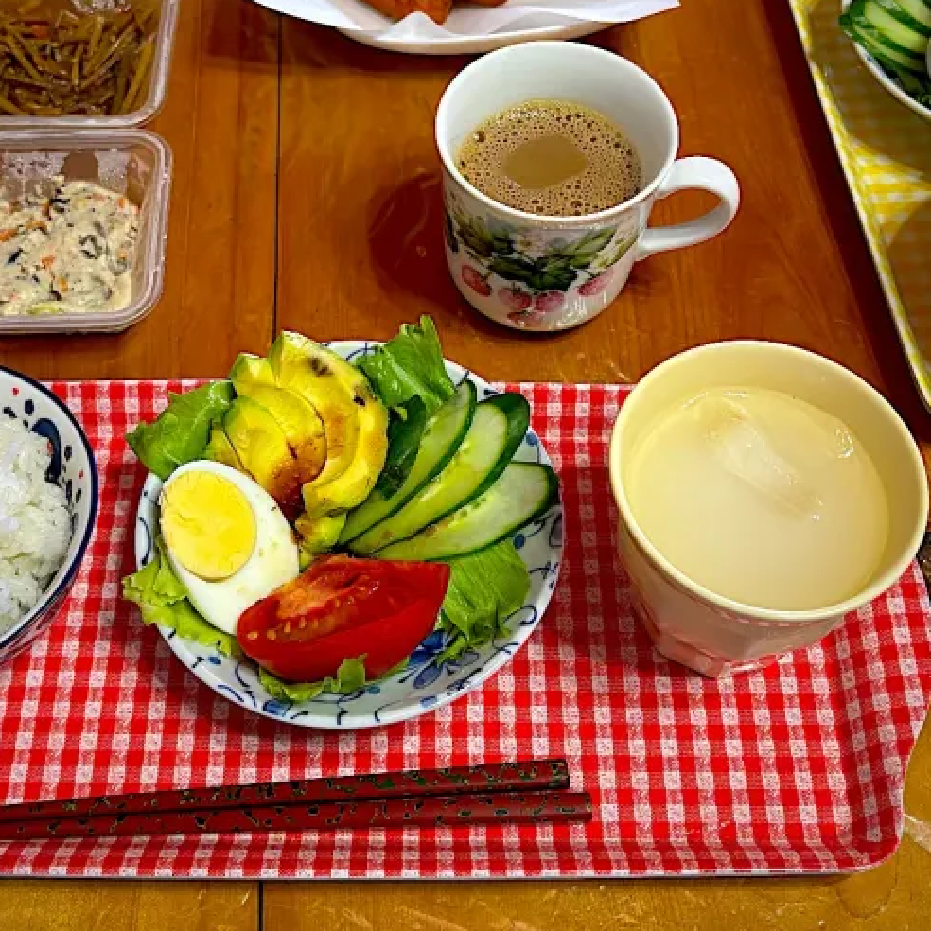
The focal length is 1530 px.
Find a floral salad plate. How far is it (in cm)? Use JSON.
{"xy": [422, 663], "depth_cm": 48.1}
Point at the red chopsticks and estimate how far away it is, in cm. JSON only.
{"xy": [286, 805], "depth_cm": 47.3}
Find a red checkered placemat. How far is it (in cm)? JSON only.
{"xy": [178, 731], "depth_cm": 49.7}
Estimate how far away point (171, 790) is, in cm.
48.4
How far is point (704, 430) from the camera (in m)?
0.491
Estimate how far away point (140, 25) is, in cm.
70.4
